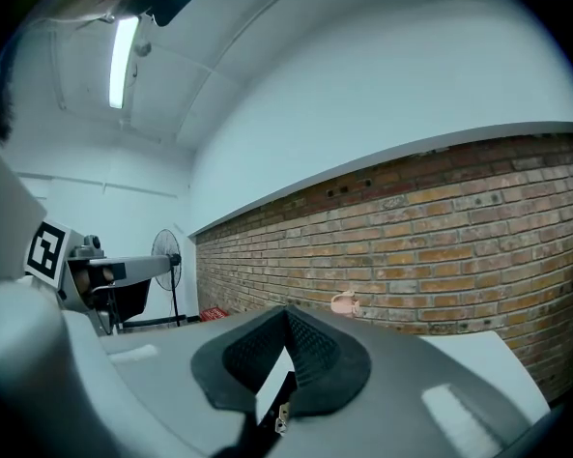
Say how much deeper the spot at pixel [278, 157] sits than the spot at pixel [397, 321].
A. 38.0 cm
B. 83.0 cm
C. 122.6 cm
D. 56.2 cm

A.

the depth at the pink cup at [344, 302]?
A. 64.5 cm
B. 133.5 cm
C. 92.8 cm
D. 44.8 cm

D.

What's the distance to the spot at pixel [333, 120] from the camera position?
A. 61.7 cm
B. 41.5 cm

A.

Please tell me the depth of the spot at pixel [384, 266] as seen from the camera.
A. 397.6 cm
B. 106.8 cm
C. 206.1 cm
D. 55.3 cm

D.

